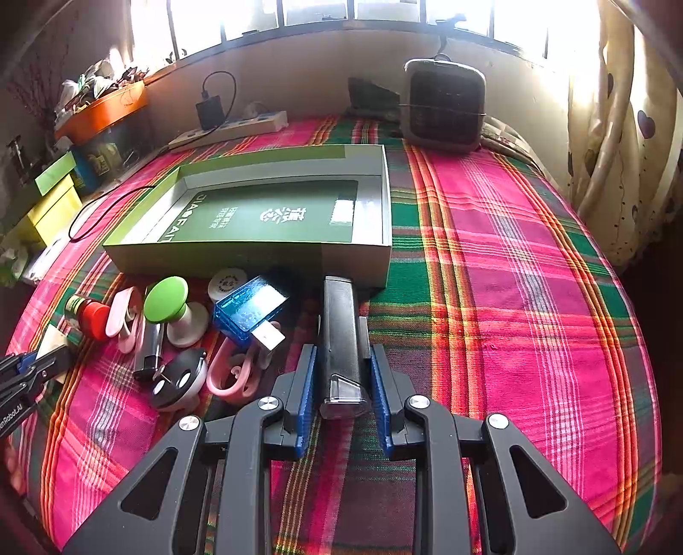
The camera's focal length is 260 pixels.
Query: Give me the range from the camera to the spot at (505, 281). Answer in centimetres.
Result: Close to 16.0 cm.
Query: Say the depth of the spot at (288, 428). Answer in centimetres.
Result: Looks like 7.0 cm.
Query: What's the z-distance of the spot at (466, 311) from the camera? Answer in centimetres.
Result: Around 14.7 cm.
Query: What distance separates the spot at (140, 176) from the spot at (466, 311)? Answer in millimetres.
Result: Just about 566 mm.
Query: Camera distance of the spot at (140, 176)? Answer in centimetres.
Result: It's 37.0 cm away.
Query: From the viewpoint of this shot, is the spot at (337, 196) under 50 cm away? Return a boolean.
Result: True
